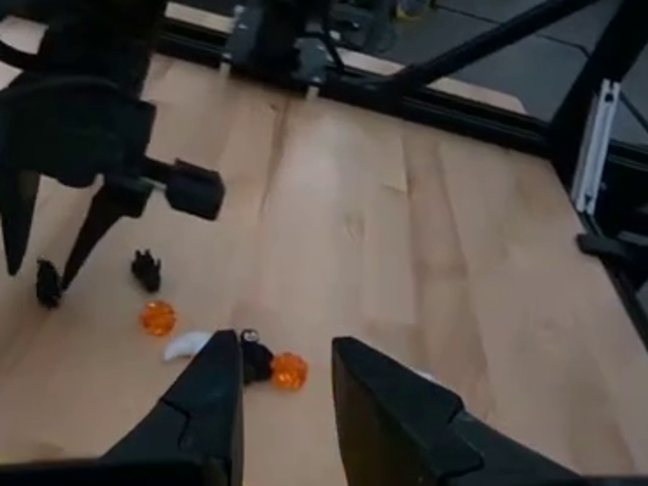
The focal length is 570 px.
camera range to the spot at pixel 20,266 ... 0.333 meters
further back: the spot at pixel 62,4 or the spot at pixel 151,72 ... the spot at pixel 151,72
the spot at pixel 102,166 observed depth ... 0.272 meters
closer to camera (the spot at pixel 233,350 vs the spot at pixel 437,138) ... the spot at pixel 233,350
